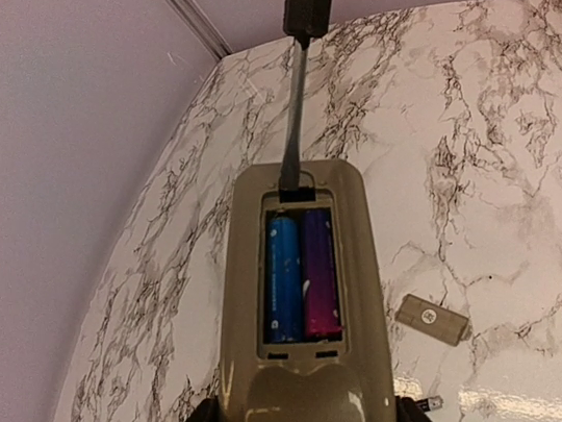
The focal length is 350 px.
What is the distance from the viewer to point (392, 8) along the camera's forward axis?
51.2 centimetres

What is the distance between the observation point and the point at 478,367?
0.669ft

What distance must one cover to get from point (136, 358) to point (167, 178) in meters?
0.294

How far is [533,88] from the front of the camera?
0.293m

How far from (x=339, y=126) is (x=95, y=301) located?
0.454 m

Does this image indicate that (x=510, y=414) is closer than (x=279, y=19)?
Yes

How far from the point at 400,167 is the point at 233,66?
47.4 cm

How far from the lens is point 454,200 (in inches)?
11.13

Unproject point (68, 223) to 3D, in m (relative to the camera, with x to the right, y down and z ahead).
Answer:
(-0.351, 0.015, 0.509)

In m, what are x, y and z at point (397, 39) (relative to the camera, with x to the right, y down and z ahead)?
(0.163, -0.251, 0.451)

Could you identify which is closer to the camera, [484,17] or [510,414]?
[510,414]

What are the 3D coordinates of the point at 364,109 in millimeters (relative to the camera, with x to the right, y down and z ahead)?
(99, -122, 403)

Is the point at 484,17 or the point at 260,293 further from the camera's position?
the point at 484,17

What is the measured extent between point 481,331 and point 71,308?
58.0 centimetres

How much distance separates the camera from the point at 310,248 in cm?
10.7

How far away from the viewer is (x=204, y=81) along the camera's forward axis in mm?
737

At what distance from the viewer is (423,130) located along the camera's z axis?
0.341m

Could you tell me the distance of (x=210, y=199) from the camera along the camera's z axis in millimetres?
466

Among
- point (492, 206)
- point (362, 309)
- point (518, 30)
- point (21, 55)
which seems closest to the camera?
point (362, 309)

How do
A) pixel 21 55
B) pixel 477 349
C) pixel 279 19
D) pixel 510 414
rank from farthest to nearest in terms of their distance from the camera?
1. pixel 279 19
2. pixel 21 55
3. pixel 477 349
4. pixel 510 414

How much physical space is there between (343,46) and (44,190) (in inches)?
20.58

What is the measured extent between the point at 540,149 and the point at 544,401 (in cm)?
21.7

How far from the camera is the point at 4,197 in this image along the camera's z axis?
423mm
